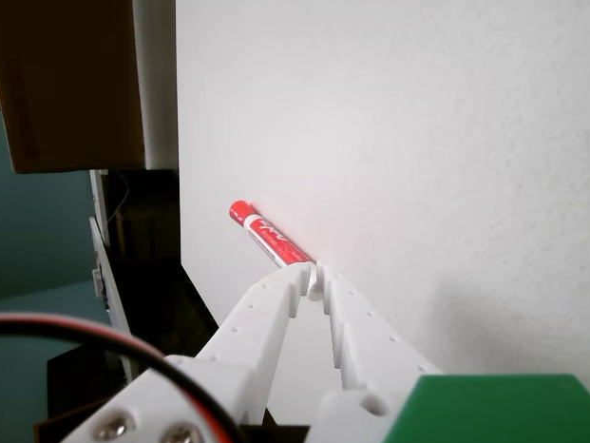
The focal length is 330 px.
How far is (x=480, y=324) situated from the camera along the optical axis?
131mm

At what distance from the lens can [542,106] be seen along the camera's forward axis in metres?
0.101

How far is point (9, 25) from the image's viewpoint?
67.4 centimetres

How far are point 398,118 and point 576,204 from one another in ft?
0.237

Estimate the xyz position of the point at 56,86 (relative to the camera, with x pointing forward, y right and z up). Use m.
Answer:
(0.768, -0.553, 0.312)

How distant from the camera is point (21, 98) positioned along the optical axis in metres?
0.739

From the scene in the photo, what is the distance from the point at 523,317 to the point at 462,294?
0.071 ft

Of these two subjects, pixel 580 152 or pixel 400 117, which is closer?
pixel 580 152

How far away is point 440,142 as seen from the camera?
13.2 cm

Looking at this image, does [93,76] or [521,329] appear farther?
[93,76]

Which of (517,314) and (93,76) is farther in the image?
(93,76)

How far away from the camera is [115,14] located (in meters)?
0.768

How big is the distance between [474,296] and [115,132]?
94.7cm

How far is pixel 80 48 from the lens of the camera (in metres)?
0.761

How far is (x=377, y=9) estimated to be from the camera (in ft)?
0.469

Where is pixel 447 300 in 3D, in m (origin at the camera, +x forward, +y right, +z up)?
(0.139, 0.064, -0.033)
